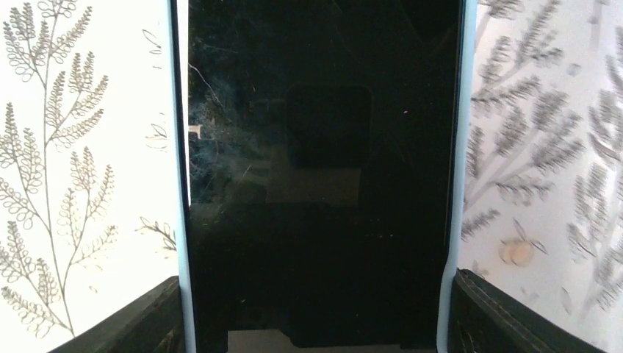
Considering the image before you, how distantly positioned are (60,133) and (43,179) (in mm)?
14

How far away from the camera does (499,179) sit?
0.368 feet

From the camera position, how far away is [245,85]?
80mm

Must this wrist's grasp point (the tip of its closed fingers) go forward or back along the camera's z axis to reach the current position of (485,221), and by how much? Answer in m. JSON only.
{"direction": "forward", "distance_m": 0.018}

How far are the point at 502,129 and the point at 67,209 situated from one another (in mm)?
143

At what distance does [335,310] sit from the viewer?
9.1 cm

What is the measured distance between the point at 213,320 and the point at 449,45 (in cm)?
9.9

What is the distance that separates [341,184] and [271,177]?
19 millimetres

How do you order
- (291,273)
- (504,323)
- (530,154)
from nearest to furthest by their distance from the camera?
(504,323), (291,273), (530,154)

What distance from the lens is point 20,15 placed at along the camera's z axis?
0.085 meters

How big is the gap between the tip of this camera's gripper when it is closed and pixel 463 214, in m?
0.058

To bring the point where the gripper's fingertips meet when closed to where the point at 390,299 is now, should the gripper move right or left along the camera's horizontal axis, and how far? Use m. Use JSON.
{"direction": "right", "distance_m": 0.021}

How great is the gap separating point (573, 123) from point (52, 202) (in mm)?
175

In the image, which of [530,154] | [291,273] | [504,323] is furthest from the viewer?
[530,154]

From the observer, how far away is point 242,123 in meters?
0.081

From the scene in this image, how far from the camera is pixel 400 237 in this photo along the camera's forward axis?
88 mm

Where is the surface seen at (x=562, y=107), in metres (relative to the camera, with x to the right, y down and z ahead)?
(0.090, -0.026, 0.112)

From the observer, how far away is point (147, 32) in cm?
8.9

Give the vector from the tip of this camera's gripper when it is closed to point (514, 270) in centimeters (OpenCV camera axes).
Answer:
(7.4, 0.0, 2.3)

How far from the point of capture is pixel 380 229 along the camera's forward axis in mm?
88

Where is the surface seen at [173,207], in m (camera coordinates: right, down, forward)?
(-0.043, 0.009, 0.097)

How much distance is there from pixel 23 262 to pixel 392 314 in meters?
0.110

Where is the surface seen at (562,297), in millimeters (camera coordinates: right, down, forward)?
(98, 46, 123)

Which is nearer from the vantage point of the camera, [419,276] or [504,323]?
[504,323]

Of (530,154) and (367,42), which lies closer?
(367,42)

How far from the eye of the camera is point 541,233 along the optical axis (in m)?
0.118

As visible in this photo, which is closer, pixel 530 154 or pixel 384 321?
pixel 384 321
